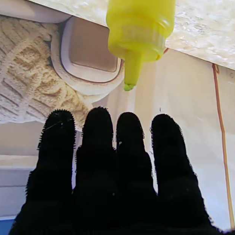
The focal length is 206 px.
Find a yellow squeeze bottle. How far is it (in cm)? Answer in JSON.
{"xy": [140, 12], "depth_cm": 12.6}
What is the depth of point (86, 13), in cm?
35.5
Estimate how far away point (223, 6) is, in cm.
29.1
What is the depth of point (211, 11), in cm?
30.5
